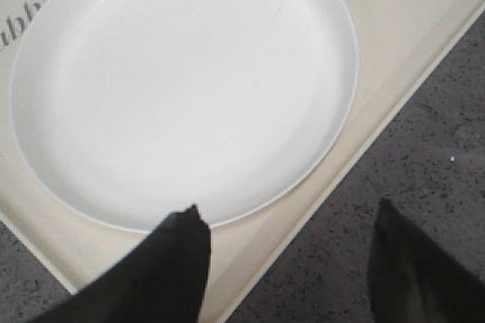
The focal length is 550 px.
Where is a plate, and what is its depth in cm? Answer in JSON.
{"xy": [186, 72], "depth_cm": 31.0}
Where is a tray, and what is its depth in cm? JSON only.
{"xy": [408, 20], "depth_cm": 31.3}
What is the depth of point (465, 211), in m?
0.27
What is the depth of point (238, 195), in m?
0.28
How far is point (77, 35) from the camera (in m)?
0.32
